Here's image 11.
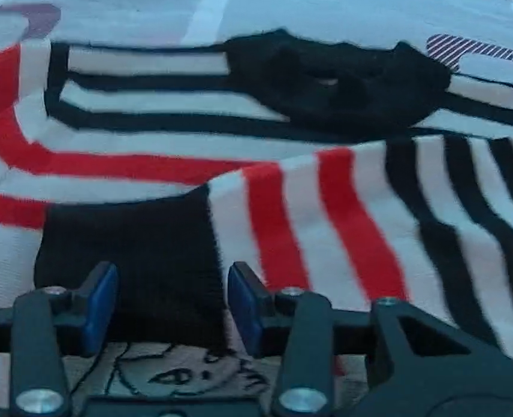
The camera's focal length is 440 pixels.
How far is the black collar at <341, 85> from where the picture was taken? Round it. 11 inches
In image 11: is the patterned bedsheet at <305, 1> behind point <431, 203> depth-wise Yes
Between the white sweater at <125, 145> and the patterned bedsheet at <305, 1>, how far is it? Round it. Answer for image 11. 10 inches
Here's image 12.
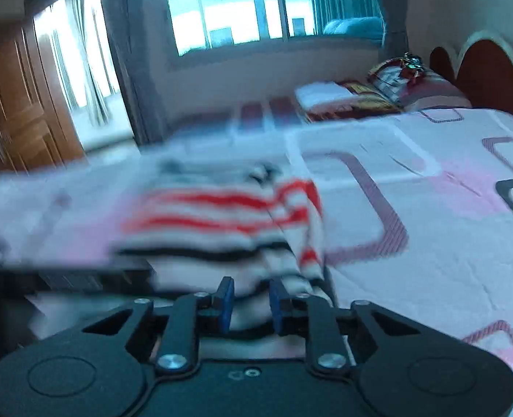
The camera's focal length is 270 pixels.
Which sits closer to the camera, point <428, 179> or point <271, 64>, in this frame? Point <428, 179>
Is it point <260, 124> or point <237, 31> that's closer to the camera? Point <260, 124>
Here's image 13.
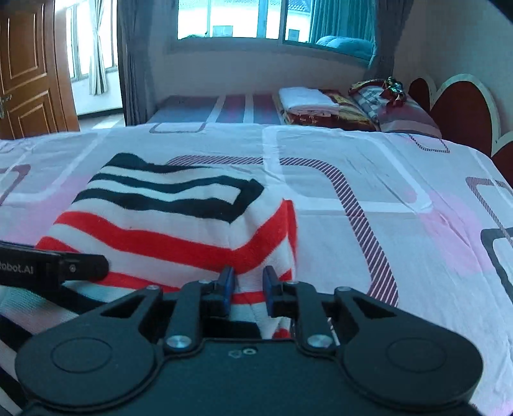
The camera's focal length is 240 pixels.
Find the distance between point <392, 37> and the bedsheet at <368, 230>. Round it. 79 inches
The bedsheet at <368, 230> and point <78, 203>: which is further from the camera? The bedsheet at <368, 230>
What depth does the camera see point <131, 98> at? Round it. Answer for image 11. 10 inches
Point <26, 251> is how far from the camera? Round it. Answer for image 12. 14 inches
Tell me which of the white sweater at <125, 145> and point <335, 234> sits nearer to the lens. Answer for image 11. Point <335, 234>
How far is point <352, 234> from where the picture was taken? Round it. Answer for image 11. 8 inches
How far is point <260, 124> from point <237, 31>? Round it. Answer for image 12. 37 inches
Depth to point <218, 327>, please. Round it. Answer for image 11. 7 inches
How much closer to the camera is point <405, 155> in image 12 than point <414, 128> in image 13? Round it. 24 inches
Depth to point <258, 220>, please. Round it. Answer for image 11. 8 inches
